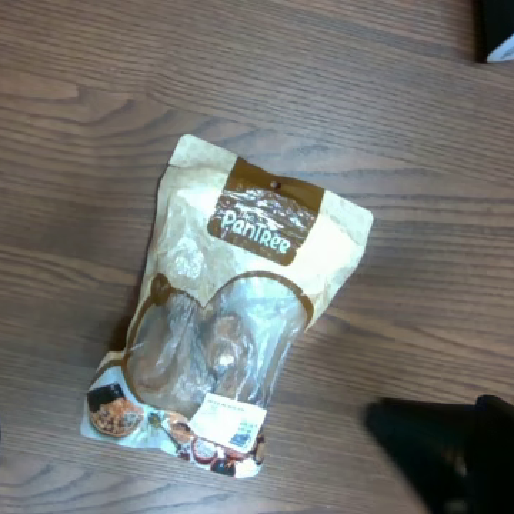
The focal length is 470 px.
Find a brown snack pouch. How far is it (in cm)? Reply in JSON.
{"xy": [259, 236], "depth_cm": 33.7}
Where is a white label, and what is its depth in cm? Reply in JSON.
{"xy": [227, 421], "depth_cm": 32.6}
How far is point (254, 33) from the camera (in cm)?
33.5
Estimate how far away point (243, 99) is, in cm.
33.9
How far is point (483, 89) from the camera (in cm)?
35.1
